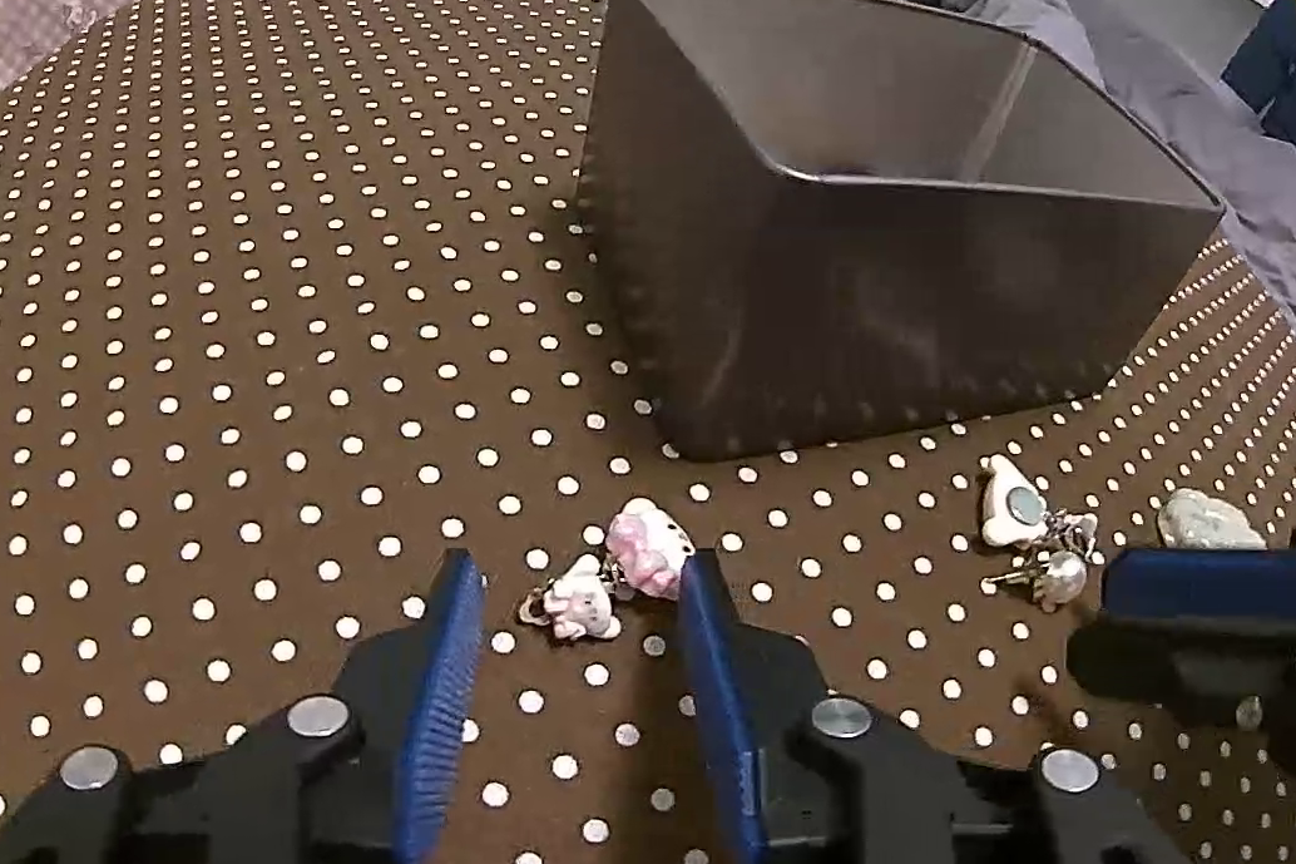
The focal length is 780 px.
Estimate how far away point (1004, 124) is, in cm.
21.4
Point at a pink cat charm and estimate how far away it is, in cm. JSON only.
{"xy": [648, 549], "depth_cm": 12.8}
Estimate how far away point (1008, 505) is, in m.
0.147
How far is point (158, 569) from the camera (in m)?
0.118
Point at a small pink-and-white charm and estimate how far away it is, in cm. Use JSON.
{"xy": [577, 610], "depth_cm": 12.2}
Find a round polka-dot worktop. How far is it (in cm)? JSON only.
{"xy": [176, 384], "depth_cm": 14.6}
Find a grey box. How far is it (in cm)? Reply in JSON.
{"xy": [877, 309], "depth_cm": 13.0}
